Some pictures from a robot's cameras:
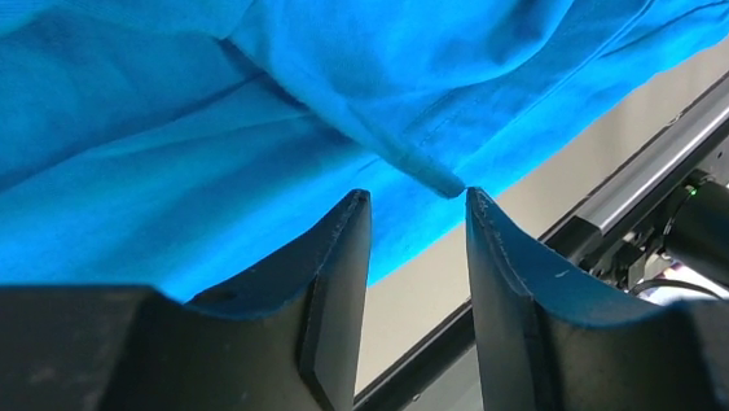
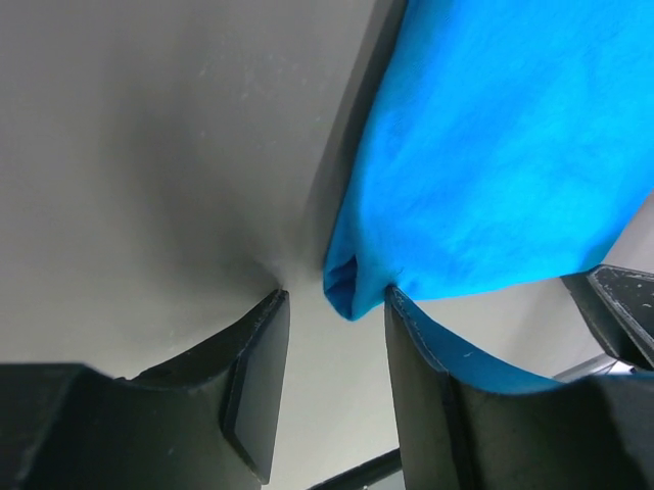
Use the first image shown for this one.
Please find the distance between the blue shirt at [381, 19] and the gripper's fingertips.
5.3 cm

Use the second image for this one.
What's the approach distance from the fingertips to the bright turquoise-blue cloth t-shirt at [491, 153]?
4.5 cm

